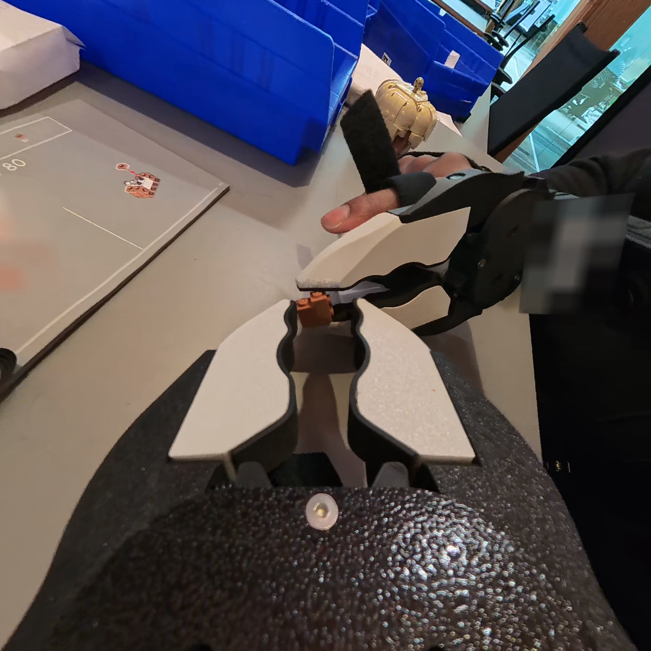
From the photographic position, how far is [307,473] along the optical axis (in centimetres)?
15.0

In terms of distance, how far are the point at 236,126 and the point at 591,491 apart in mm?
407

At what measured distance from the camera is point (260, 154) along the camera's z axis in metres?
0.27

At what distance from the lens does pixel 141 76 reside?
0.774 feet

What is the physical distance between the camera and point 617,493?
0.18 metres

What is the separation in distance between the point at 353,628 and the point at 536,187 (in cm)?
19.4

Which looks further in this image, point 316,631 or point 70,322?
point 70,322

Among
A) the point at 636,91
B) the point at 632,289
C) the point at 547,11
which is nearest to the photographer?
the point at 632,289

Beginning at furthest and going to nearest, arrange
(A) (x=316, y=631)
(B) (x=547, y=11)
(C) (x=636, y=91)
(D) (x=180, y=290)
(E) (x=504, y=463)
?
(B) (x=547, y=11)
(C) (x=636, y=91)
(D) (x=180, y=290)
(E) (x=504, y=463)
(A) (x=316, y=631)

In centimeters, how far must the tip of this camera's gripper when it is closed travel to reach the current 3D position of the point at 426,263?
5.9

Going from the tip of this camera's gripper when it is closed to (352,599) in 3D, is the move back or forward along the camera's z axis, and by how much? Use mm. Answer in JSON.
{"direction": "back", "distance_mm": 103}

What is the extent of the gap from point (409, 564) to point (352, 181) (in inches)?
12.82

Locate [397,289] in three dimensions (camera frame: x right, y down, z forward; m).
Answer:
(0.044, -0.022, 0.166)

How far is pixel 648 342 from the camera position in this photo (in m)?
0.12

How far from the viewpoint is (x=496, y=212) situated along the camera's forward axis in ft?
0.46

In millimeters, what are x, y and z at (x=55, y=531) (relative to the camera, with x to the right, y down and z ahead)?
(-107, 81, 108)

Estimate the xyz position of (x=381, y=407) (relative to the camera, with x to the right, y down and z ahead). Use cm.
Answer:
(1.5, 2.2, 7.3)

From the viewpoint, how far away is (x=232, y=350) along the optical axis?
0.305ft

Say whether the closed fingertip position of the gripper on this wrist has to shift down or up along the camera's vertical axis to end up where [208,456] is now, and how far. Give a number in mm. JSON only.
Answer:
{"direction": "down", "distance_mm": 40}

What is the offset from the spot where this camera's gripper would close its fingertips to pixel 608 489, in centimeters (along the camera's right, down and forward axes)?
(18.8, 11.9, 3.8)

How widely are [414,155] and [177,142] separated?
0.642 feet

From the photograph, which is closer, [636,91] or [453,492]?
[453,492]

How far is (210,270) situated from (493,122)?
3.587 ft

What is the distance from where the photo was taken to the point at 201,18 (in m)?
0.19

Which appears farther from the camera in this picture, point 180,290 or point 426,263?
point 180,290

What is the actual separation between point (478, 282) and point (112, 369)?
209mm

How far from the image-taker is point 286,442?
7.3 centimetres
